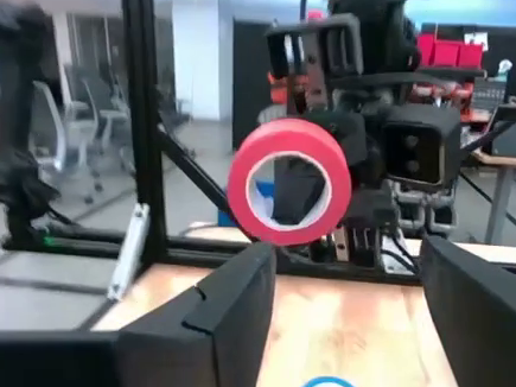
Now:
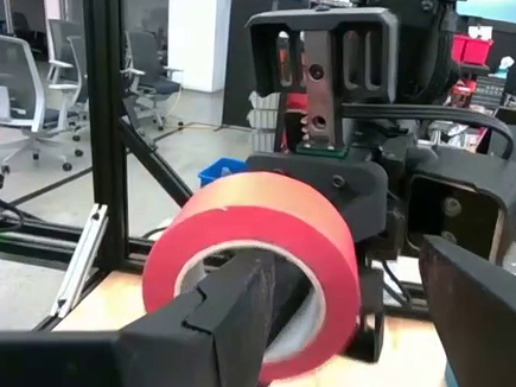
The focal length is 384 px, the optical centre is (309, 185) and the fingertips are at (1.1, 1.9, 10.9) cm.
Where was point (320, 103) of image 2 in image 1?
[316, 79]
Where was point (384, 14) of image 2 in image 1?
[350, 17]
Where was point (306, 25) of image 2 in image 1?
[302, 31]
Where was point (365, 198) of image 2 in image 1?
[351, 137]
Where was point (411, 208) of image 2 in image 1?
[386, 148]
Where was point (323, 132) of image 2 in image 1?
[320, 99]
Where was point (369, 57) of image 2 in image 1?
[344, 47]
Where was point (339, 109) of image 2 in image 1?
[329, 83]
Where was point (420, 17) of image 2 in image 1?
[377, 16]
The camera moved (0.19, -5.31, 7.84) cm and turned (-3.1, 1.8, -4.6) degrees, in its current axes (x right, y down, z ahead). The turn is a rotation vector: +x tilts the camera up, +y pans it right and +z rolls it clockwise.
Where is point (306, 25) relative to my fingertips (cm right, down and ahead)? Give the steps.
In image 1: (302, 31)
Lens distortion: too large to triangulate
Depth ≈ 14.1 cm
Right of the camera = (x - centre x) × depth / focal length = (306 - 309) × 14.1 / 384 = -0.1 cm
Down from the camera = (y - centre y) × depth / focal length = (25 - 185) × 14.1 / 384 = -5.9 cm
Offset = (right, down, depth) - fingertips = (-0.1, -5.9, 14.1) - (1.1, 1.9, 10.9) = (-1.2, -7.8, 3.2) cm
Would the fingertips close on that exact spot? no
